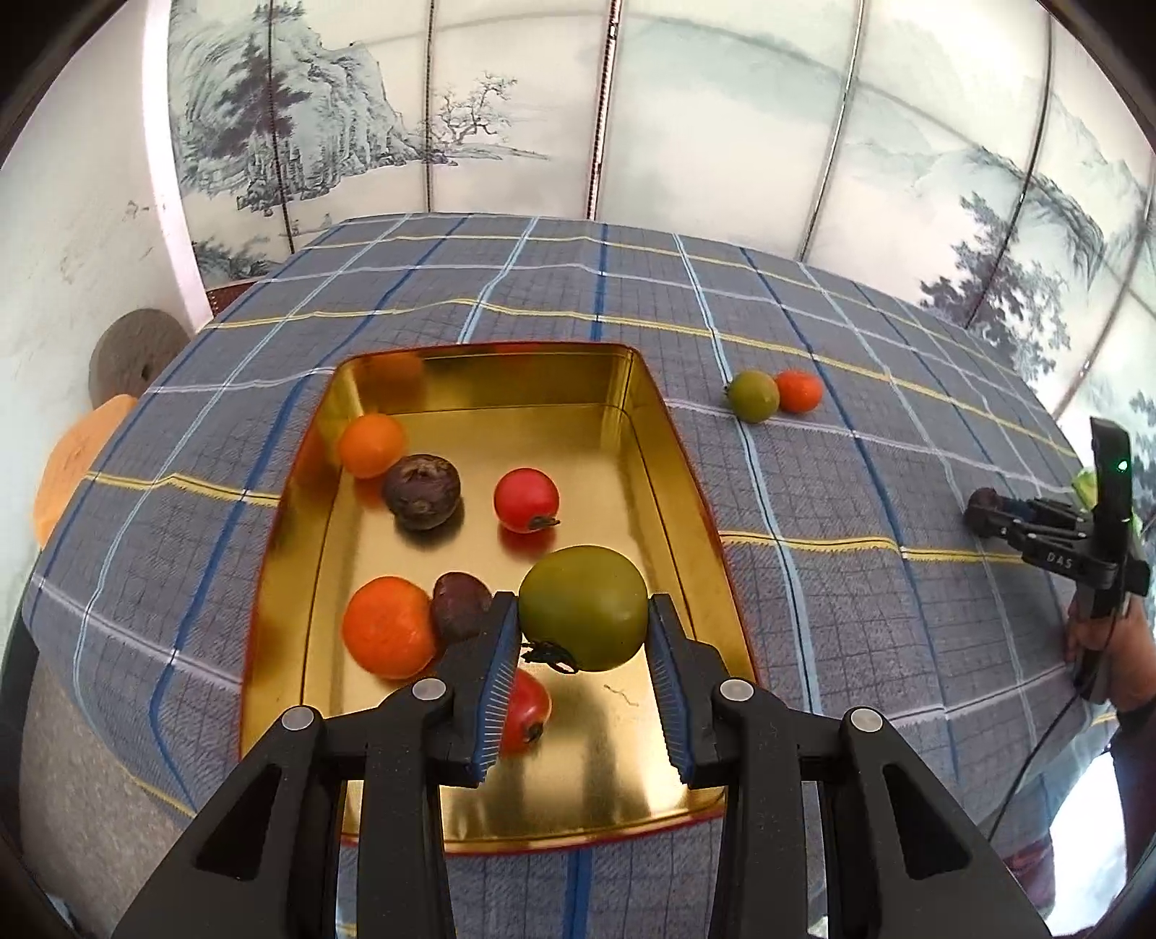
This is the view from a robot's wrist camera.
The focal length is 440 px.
Q1. Say the depth of the gold tin tray @ (579, 412). Use cm.
A1. 27.6

Q2. Looking at the green fruit @ (584, 598), how wide is it (cm)?
A2. 3.3

Q3. Would you say the green fruit @ (584, 598) or the orange @ (387, 627) is farther from the camera?
A3. orange

